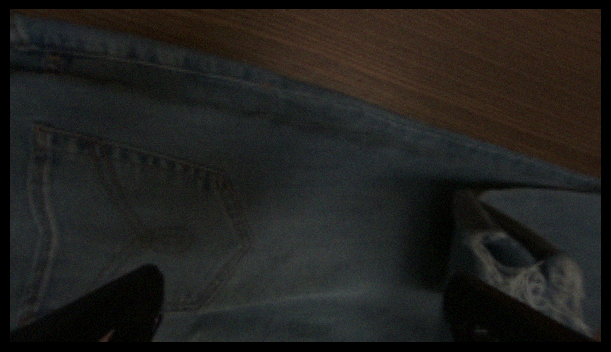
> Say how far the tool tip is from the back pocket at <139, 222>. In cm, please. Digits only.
19.0
